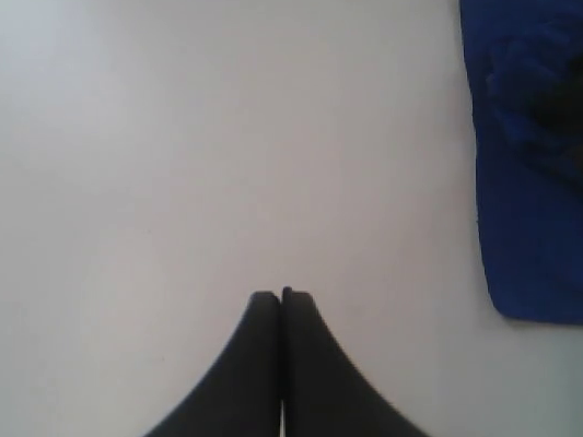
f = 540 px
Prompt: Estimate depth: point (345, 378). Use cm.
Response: 8.3 cm

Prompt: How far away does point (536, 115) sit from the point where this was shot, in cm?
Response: 37.6 cm

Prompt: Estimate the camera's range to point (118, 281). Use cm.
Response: 34.7 cm

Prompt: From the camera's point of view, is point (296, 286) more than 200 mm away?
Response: yes

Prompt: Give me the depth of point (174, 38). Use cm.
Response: 41.6 cm

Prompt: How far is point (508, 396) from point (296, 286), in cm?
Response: 13.5 cm

